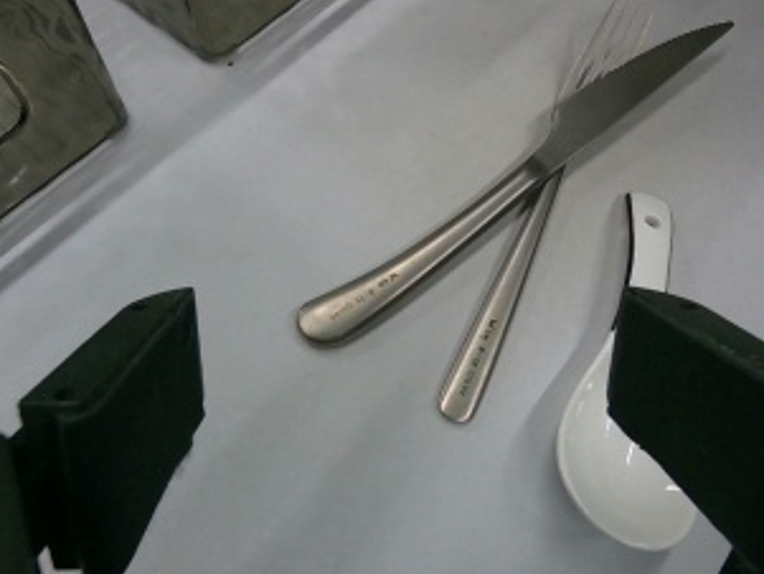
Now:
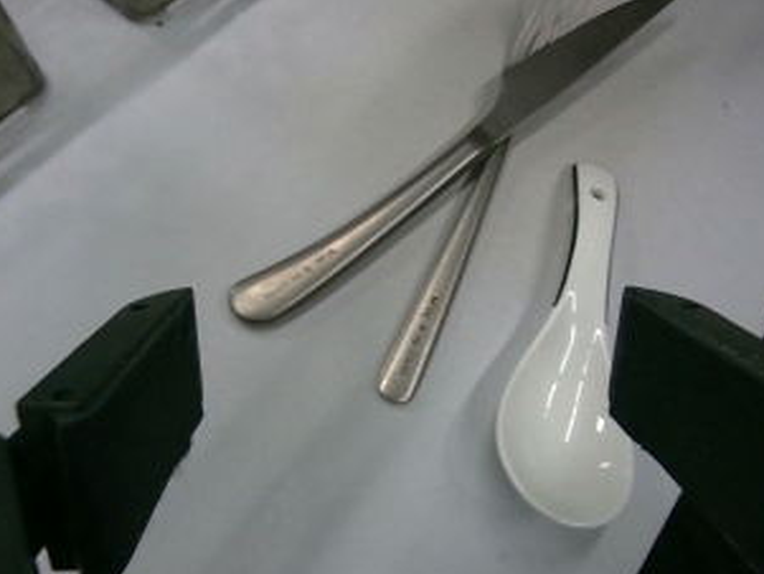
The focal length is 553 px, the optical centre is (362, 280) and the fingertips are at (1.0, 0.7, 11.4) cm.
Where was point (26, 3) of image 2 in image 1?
[111, 48]
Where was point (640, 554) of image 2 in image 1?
out of view
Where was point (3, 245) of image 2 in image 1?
[89, 266]
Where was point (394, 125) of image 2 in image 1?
[451, 156]
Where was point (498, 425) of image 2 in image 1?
[559, 446]
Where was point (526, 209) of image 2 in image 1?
[581, 236]
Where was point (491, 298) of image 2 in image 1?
[547, 322]
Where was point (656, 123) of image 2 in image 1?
[709, 153]
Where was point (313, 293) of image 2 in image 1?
[375, 315]
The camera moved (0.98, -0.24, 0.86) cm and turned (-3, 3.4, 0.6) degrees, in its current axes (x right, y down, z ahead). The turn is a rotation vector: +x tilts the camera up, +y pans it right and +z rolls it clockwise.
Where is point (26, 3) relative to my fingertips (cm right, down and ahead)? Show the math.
In image 1: (111, 48)
Lens distortion: small
With the camera's turn undone = (111, 48) rotated by (3, -3.4, -0.6) degrees = (61, 8)
Disparity in x = 61 − 26 = 35 px
Pixels from centre = 61 − 362 = -301 px
Depth = (focal length × move right − pixels from centre × move ahead) / disparity = (553 × 0.98 − (-301) × 0.86) / 35 = (541.94 − (-258.86)) / 35 = 800.8 / 35 = 22.9 cm
Right of the camera ≈ -14.1 cm
Down from the camera ≈ -11.6 cm
Offset = (right, down, depth) − fingertips = (-14.1, -11.6, 22.9) − (1.0, 0.7, 11.4) = (-15.1, -12.3, 11.5) cm
Between the fingers? no
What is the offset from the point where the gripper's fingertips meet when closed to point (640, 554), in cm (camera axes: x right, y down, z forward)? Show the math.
In image 1: out of view, so can't triangulate
Depth by eye ≈ 16.8 cm
Right of the camera ≈ 8.6 cm
Down from the camera ≈ 8.4 cm
Offset = (right, down, depth) − fingertips = (8.6, 8.4, 16.8) − (1.0, 0.7, 11.4) = (7.6, 7.7, 5.4) cm
Between the fingers? no
